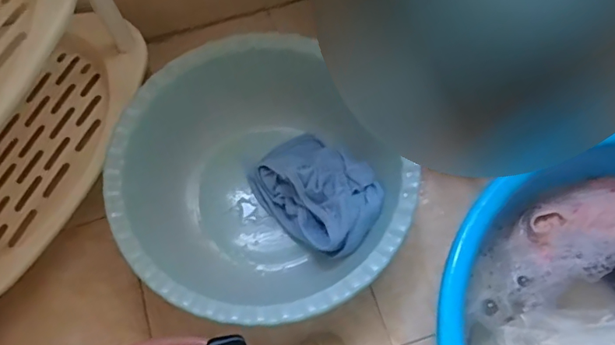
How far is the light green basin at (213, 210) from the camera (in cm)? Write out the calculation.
Edge pixels: (102, 180), (419, 180)
Real size ≈ 42.5 cm
Size in the image = 419 - 102 = 317 px
Focal length ≈ 510 px
Depth = focal length × real size / size in the image = 510 × 42.5 / 317 = 68.4 cm
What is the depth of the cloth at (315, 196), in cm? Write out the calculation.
Edge pixels: (262, 157), (369, 231)
Real size ≈ 17.9 cm
Size in the image = √((369 - 262)² + (231 - 157)²) = 130 px
Depth = focal length × real size / size in the image = 510 × 17.9 / 130 = 70.2 cm
